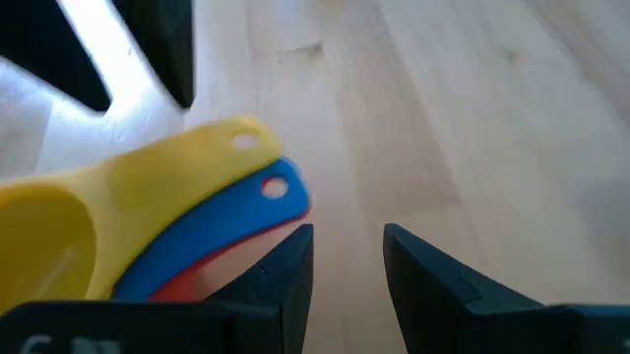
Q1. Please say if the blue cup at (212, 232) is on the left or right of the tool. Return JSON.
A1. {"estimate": "left"}

